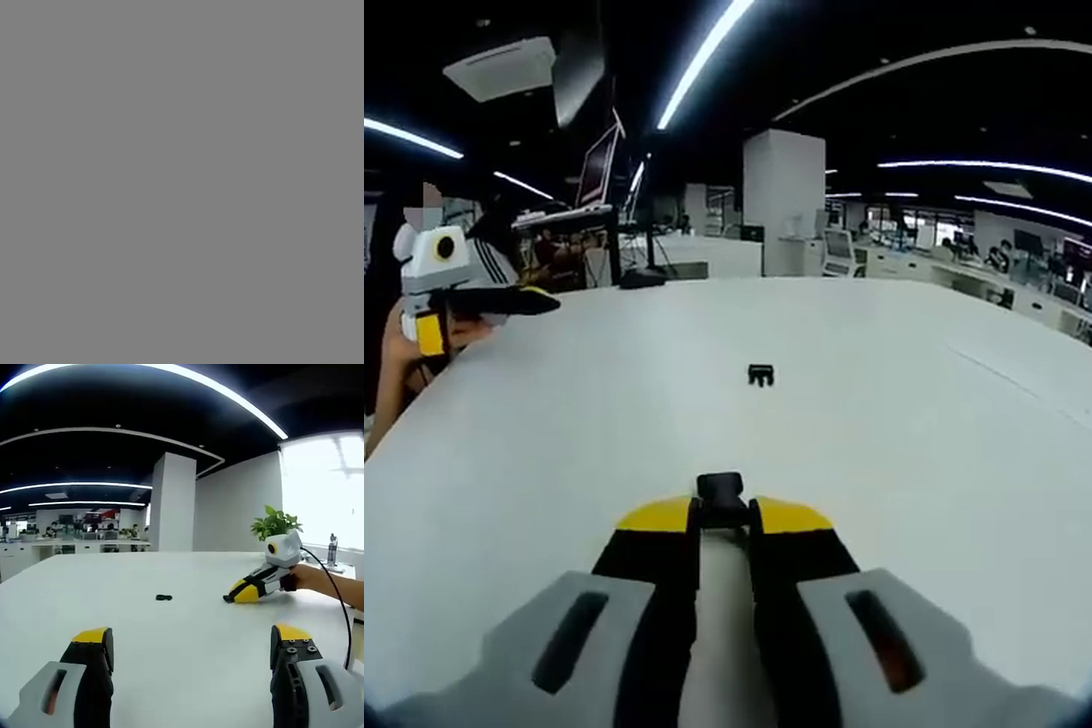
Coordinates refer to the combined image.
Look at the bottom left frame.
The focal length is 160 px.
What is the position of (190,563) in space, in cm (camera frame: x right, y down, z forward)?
(4.0, 7.8, 72.7)

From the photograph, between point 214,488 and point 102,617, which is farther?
point 214,488

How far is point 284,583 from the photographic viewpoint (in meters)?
0.278

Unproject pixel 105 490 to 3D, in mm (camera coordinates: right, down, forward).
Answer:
(-2591, -1891, 4810)

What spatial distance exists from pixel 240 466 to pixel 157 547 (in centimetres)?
232.5

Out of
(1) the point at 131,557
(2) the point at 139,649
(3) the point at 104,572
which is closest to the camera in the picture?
(2) the point at 139,649

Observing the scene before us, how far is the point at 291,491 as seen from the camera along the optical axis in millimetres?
2034

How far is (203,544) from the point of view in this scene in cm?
384.5

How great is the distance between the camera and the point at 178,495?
10.060 ft

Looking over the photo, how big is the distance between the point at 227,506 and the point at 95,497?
4.492m

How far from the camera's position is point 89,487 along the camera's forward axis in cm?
435.4

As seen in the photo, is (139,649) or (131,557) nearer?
(139,649)

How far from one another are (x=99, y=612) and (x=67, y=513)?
6.253 metres

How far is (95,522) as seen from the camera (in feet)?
15.658

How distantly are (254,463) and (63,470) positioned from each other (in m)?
4.802

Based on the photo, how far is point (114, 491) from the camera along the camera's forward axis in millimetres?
4939

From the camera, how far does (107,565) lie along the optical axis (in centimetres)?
56.6
